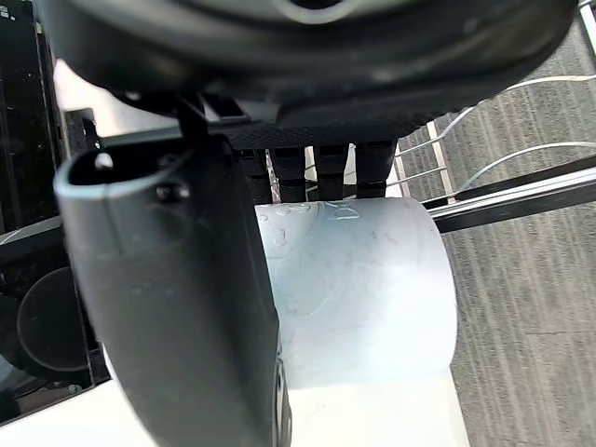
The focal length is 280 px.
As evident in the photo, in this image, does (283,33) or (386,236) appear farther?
(386,236)

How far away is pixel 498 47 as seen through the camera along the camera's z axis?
0.040 m

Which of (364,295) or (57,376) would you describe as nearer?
(364,295)

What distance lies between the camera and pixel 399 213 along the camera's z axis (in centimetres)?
9.6

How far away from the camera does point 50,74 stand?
0.190 m

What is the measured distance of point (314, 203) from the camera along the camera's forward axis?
104 millimetres

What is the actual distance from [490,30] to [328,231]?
0.222 ft

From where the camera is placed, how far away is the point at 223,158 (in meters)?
0.057

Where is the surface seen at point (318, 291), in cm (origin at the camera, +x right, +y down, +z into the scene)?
(0.5, 2.0, 9.0)

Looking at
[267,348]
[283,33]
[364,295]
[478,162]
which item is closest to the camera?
[283,33]

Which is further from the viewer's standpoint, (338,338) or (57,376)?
(57,376)

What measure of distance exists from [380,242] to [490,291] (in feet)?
2.070

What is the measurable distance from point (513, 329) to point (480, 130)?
418 millimetres

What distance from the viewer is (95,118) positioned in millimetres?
46

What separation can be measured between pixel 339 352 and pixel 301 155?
0.081 m

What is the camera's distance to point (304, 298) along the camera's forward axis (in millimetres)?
89

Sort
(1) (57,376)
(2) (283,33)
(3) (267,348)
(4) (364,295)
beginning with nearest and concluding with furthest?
(2) (283,33) < (3) (267,348) < (4) (364,295) < (1) (57,376)

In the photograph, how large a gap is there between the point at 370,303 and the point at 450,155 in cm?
65.5

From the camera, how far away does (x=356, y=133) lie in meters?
0.080

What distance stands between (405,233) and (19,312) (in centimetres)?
20.7

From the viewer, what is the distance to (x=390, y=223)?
95 mm

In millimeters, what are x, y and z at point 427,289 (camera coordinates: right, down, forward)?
(39, 19, 88)

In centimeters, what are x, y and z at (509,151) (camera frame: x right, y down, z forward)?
(41.8, -15.7, 56.3)
